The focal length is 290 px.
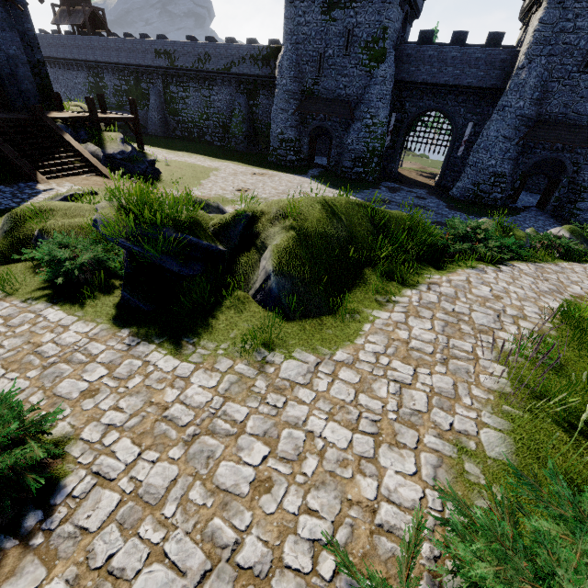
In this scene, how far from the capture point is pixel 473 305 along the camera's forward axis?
20.0 ft

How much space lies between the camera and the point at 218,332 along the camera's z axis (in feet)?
17.3

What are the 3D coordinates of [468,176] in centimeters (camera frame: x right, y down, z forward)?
(1540, -1036, 2600)

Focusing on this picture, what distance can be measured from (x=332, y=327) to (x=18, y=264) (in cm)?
786

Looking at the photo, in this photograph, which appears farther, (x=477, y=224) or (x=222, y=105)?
(x=222, y=105)

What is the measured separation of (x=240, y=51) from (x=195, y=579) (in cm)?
4121

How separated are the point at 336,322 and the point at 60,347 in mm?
4784

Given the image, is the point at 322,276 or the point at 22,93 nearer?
the point at 322,276

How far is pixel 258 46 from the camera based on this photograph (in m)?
30.8

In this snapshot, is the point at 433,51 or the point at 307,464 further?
the point at 433,51

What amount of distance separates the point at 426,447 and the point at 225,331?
11.6 ft

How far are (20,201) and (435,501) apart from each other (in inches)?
609

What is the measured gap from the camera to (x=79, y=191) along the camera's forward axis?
36.1 ft

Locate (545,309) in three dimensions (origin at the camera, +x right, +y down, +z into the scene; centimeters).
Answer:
(546, 33, 639)

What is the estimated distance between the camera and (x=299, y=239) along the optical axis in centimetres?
644

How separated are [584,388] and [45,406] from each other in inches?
300

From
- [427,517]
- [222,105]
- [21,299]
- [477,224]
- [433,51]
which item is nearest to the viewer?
[427,517]

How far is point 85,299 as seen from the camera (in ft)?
20.0

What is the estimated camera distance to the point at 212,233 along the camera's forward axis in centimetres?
677

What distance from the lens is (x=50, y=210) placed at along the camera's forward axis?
8305 mm

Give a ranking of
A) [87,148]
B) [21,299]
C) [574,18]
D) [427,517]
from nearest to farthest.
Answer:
1. [427,517]
2. [21,299]
3. [87,148]
4. [574,18]

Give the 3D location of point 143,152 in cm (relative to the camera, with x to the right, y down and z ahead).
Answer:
(-1081, -1021, 2116)

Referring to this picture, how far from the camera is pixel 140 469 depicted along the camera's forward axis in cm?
329
